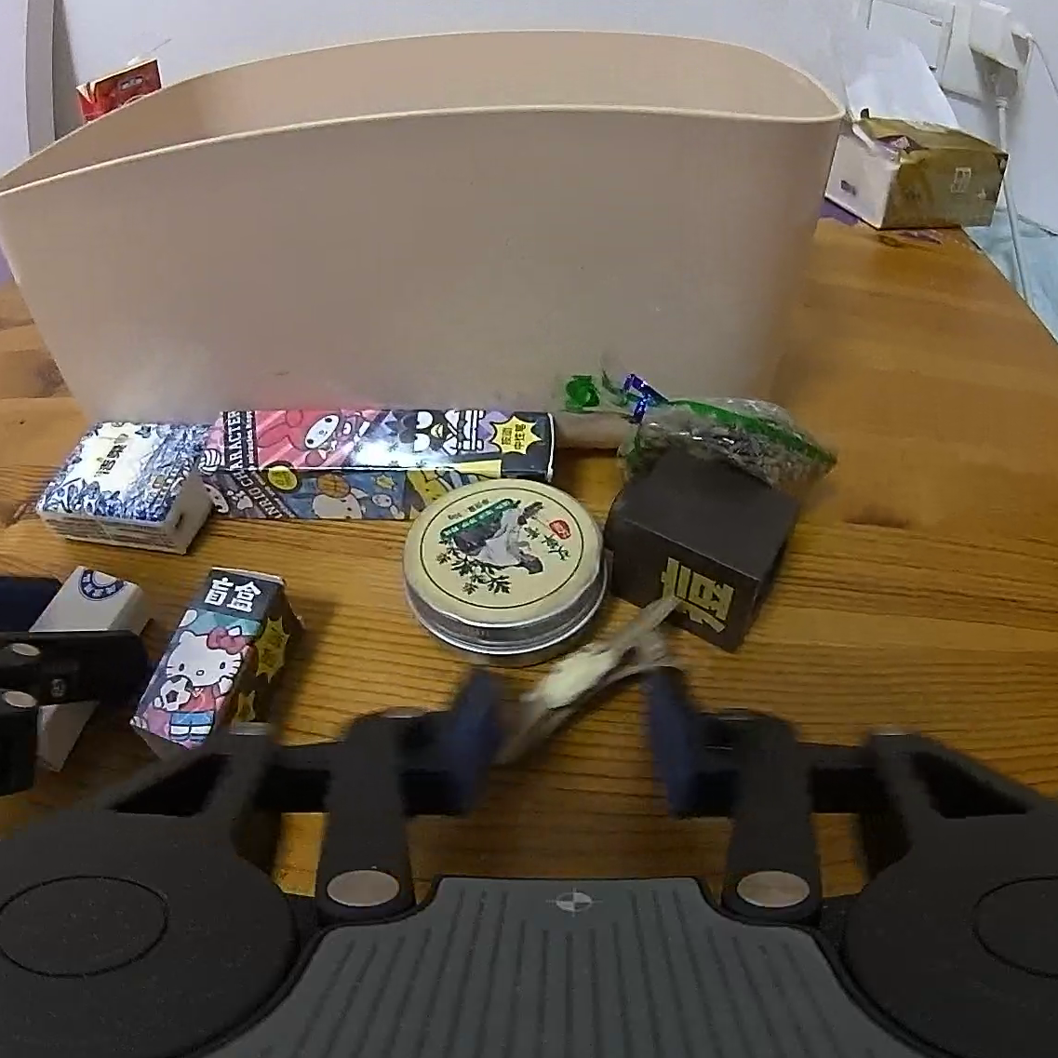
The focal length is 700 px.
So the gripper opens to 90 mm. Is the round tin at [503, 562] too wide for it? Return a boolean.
false
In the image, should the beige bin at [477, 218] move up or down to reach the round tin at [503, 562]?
down
